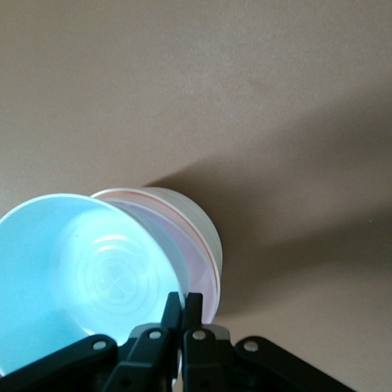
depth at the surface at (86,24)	22.9 cm.
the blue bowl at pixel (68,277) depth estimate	20.4 cm.
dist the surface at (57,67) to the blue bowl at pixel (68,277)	16.0 cm.
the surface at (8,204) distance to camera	30.7 cm.
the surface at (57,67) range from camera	24.7 cm.
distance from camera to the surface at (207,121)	21.6 cm.
